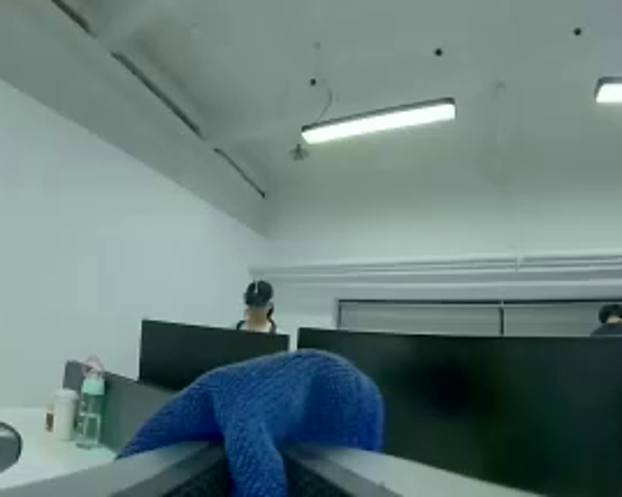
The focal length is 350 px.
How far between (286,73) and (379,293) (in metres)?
2.392

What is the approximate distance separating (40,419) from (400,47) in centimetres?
328.5

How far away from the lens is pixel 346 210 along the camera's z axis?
4.030 m

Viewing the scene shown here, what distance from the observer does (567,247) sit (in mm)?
2953

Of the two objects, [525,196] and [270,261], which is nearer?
[525,196]

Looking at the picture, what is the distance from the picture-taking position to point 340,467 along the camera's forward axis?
0.271 ft

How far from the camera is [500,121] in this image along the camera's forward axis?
2.850 meters

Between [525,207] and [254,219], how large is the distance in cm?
294.6

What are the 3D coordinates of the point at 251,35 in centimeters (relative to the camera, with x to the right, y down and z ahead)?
(-42.8, -170.2, 256.7)

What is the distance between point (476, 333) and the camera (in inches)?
136.23

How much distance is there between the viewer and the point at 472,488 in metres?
0.071

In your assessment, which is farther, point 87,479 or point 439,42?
point 439,42

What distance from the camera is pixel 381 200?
386.7 cm

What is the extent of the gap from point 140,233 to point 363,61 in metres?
2.301

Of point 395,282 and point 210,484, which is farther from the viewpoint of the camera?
point 395,282

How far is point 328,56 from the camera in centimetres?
276.2

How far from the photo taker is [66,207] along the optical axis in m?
1.996

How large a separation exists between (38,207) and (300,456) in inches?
96.11

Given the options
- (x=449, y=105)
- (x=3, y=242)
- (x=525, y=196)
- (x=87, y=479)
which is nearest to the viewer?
(x=87, y=479)

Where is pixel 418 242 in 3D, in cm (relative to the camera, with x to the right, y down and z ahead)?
(110.1, -6.4, 358.2)

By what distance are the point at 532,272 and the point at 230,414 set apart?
11.978 ft

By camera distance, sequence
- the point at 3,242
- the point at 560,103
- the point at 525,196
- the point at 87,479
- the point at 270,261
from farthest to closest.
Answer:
the point at 270,261 → the point at 525,196 → the point at 560,103 → the point at 3,242 → the point at 87,479

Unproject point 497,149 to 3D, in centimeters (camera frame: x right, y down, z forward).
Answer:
(175.1, -92.4, 313.4)
